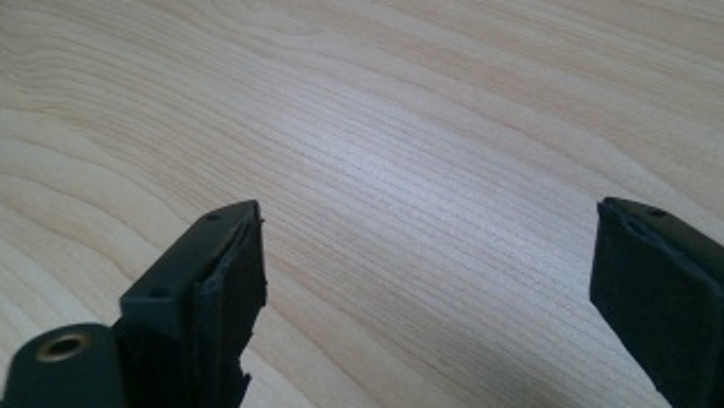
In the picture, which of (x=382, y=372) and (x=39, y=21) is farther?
(x=39, y=21)

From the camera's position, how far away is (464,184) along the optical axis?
0.168 metres

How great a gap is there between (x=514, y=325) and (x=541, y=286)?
1.5 cm

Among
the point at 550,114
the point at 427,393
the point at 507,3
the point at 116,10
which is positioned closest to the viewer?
the point at 427,393

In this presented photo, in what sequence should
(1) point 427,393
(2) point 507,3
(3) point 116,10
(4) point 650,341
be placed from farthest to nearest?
(3) point 116,10 → (2) point 507,3 → (1) point 427,393 → (4) point 650,341

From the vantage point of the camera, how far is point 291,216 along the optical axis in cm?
17.7

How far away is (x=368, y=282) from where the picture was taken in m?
0.159

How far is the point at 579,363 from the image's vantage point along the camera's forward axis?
0.134 metres

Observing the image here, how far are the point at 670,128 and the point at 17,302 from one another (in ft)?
0.783

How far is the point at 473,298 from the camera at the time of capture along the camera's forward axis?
0.488 feet

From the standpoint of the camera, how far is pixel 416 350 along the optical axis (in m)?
0.145

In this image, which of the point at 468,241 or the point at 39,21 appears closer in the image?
the point at 468,241

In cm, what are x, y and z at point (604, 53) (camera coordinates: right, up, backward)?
(9.2, 5.7, -18.1)

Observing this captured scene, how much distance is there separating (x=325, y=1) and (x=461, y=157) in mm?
109

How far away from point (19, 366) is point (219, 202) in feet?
0.409

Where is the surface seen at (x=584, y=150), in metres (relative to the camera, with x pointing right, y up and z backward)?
(0.076, 0.018, -0.164)

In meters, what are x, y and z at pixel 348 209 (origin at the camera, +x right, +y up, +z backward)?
(-0.004, -0.002, -0.173)

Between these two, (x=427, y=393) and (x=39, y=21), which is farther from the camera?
(x=39, y=21)

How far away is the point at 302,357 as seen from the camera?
152 millimetres

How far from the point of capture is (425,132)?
181 mm

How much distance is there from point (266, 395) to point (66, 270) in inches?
3.72

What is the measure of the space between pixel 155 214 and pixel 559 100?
156mm

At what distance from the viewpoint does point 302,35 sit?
22.1 centimetres
